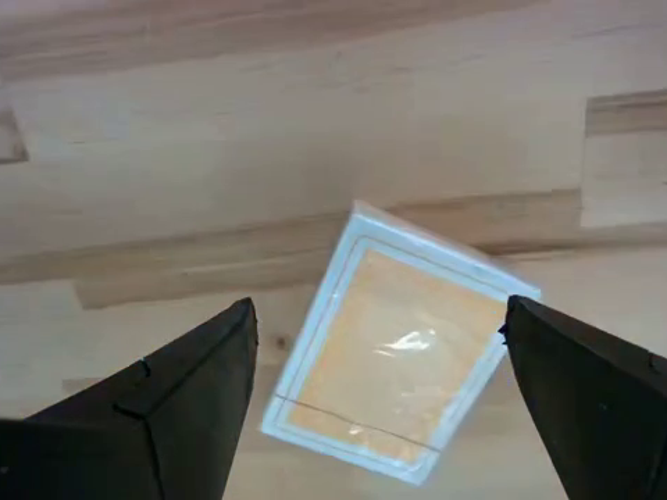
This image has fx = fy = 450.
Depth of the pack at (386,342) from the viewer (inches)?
Approx. 5.9 inches
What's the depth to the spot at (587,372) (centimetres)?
Approx. 7.5 centimetres
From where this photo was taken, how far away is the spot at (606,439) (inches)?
Approx. 2.8 inches
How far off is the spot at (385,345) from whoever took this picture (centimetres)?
Approx. 15.1 centimetres
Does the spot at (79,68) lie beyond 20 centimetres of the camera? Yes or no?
No
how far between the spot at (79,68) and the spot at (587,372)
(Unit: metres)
Approx. 0.161 metres
